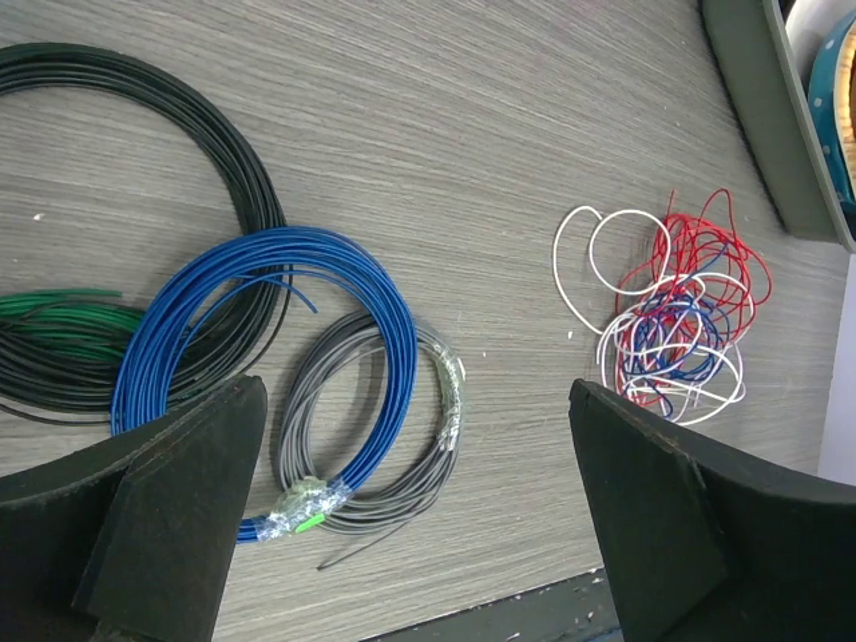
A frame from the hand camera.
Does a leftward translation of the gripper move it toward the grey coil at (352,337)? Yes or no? Yes.
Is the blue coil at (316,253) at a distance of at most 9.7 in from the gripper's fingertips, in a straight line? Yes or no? Yes.
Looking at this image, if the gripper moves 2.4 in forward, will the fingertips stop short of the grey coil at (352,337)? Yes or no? Yes.
